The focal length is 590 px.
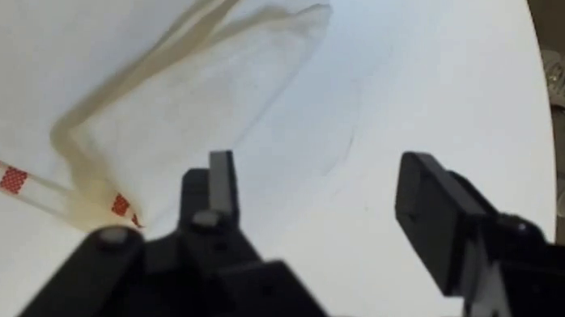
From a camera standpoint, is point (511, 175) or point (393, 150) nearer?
point (393, 150)

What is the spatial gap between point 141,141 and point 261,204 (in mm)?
80

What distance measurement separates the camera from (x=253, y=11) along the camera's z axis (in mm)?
297

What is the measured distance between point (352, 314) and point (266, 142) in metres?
0.13

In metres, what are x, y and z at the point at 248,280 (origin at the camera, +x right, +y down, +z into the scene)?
(-0.006, 0.020, 0.101)

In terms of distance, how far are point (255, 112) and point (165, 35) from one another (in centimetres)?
6.4

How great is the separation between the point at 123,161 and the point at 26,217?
5.4cm

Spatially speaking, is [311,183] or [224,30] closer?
[224,30]

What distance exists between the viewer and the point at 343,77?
33.1 centimetres

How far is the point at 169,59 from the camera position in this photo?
284mm

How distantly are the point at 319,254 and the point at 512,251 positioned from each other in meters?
0.24

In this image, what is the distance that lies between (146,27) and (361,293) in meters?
0.21

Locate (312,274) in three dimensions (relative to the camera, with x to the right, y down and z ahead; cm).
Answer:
(1.7, 6.8, 35.9)

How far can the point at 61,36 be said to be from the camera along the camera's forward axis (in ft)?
0.85

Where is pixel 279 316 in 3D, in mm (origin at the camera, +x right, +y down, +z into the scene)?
(-1, 24, 94)

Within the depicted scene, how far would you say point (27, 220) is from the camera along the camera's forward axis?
279mm

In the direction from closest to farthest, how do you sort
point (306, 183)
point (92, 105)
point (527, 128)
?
point (92, 105), point (306, 183), point (527, 128)

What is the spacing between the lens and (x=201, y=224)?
0.12 metres

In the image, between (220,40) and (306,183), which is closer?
(220,40)

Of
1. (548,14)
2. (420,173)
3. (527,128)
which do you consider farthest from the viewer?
(548,14)

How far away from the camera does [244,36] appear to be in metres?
0.30

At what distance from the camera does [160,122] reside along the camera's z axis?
11.42 inches

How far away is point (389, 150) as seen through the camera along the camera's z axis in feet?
1.17
